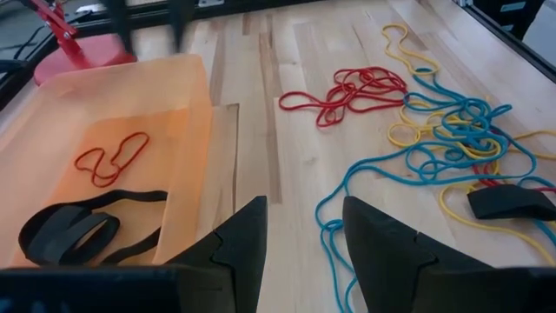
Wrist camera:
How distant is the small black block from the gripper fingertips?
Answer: 18.5 centimeters.
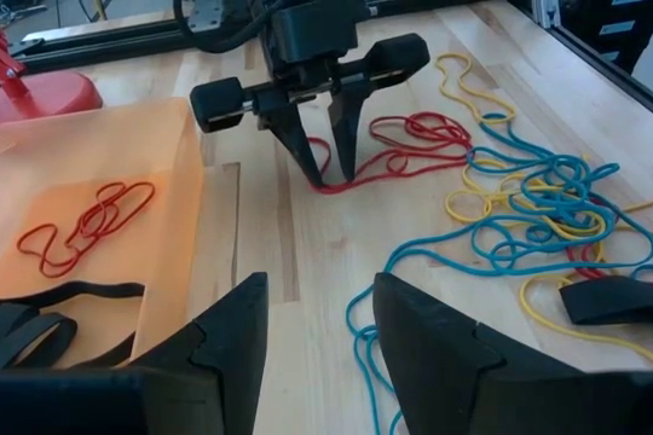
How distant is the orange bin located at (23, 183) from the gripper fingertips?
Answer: 36.7 centimeters.
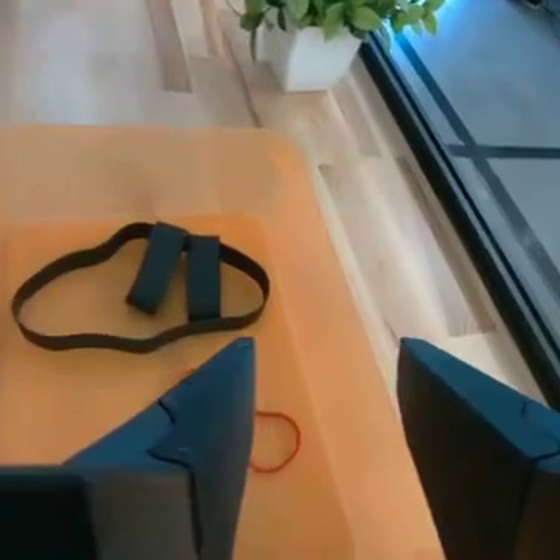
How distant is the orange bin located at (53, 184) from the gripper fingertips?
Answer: 24.9 centimeters.
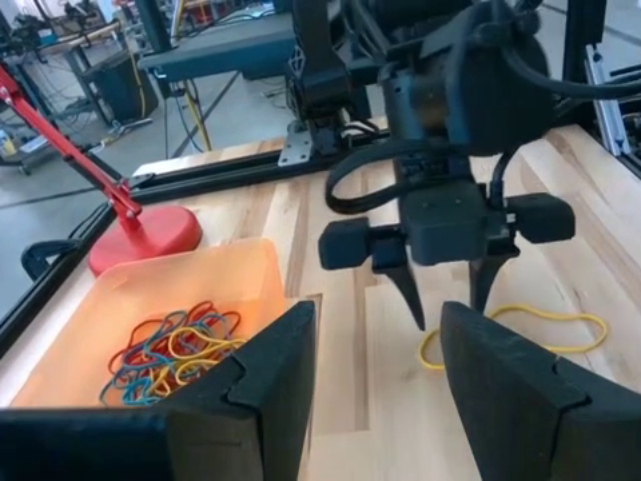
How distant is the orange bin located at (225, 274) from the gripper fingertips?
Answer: 35.7 centimeters.
